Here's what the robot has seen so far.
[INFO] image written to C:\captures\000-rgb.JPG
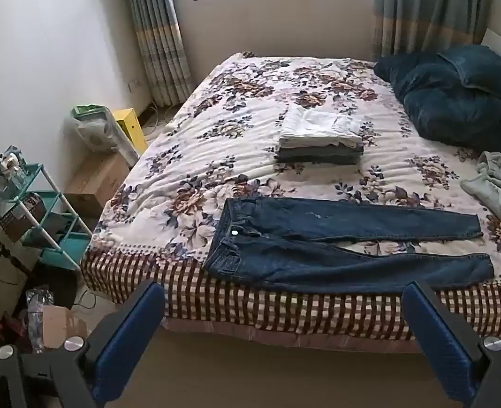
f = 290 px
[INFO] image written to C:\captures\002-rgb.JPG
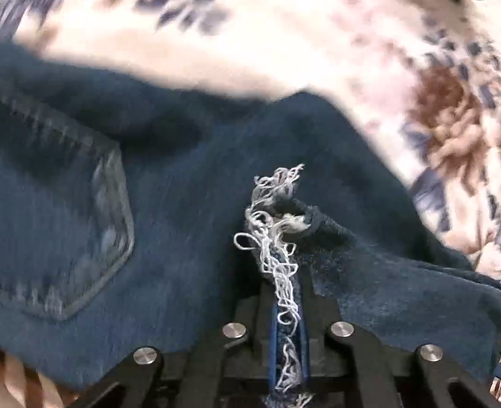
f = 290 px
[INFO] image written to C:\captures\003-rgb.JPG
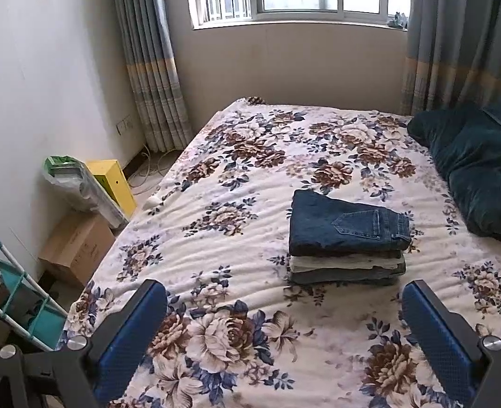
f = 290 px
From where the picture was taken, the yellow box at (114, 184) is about 6.1 ft away.
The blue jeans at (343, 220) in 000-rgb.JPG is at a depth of 3.2 ft.
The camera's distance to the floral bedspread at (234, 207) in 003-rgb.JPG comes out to 3.9 ft.
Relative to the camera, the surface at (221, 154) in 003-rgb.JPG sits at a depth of 4.9 ft.
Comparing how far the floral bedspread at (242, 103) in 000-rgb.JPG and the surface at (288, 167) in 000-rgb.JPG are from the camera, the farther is the floral bedspread at (242, 103) in 000-rgb.JPG.
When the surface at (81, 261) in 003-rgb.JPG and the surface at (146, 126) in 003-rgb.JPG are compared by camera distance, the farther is the surface at (146, 126) in 003-rgb.JPG.
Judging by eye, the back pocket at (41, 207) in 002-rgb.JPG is 0.4 ft from the camera.
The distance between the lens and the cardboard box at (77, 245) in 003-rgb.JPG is 5.1 ft.
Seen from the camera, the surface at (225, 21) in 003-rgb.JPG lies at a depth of 6.2 ft.
